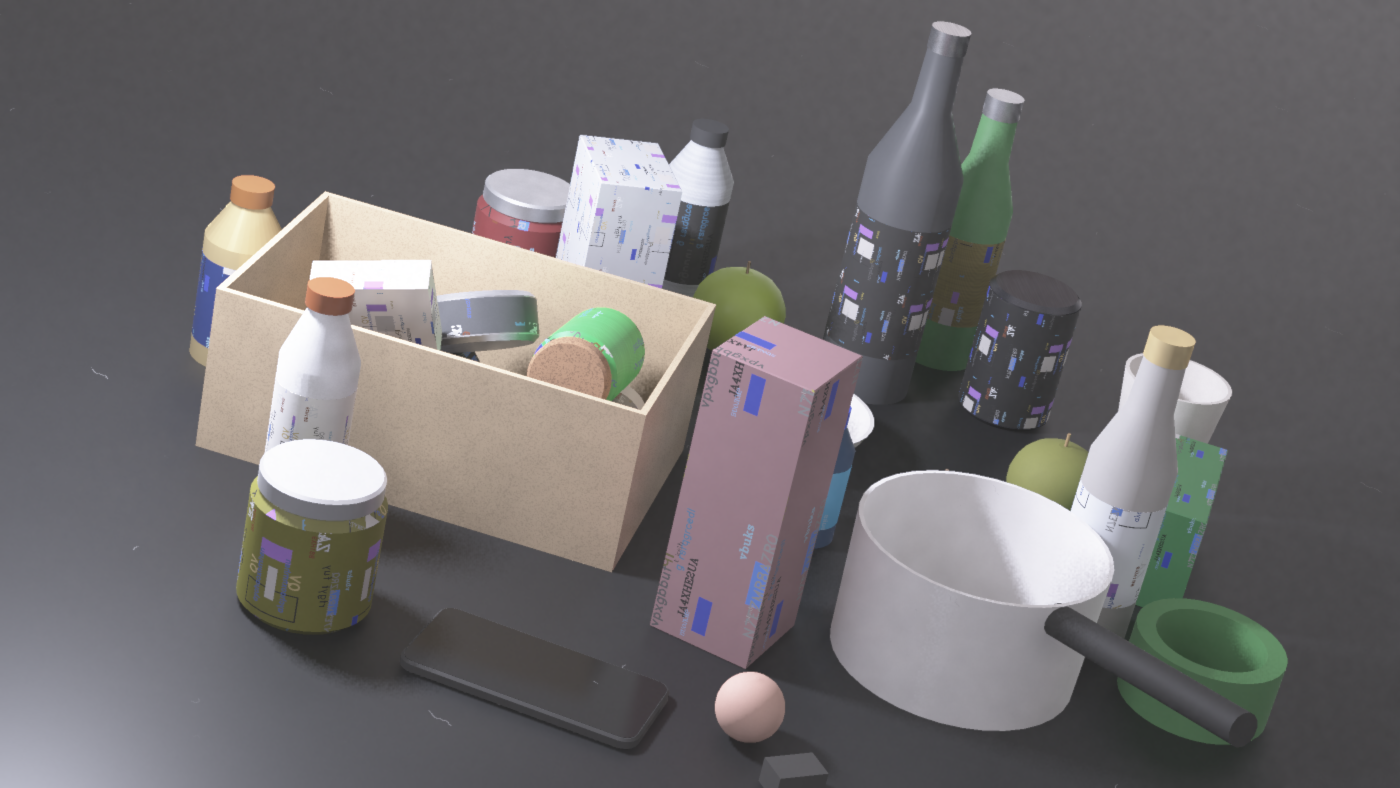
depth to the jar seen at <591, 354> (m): 1.75
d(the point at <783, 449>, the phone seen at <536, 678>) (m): 0.21
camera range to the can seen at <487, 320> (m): 1.80
